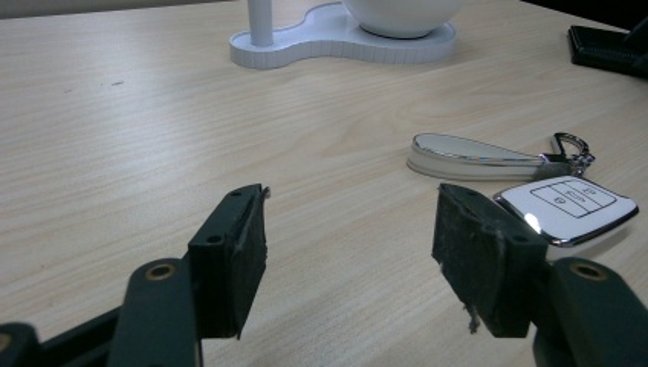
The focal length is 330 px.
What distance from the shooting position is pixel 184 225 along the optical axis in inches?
6.09

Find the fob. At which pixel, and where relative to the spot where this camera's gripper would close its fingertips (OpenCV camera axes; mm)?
[567,208], offset (103, 5, 40)

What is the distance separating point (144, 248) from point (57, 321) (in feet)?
0.124

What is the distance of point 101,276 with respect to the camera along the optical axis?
13.3cm

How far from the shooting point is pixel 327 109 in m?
0.242

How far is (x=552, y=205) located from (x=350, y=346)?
0.376 ft

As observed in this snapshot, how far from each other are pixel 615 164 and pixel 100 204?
0.998 feet

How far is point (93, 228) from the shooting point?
150 millimetres

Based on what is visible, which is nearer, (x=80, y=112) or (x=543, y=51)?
(x=80, y=112)

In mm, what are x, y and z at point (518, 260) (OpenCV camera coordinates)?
(40, 16, 66)

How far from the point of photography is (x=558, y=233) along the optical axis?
14.1 centimetres

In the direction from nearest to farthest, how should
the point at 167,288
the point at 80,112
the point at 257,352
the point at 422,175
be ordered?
the point at 167,288, the point at 257,352, the point at 422,175, the point at 80,112

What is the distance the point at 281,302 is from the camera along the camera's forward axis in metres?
0.128

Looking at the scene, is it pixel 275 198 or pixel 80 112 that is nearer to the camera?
pixel 275 198

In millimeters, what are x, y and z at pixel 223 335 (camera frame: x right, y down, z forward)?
(-21, 32, 70)

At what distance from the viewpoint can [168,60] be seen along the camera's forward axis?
290mm

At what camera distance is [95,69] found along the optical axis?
0.880 feet

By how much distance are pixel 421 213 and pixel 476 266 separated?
3.65 inches
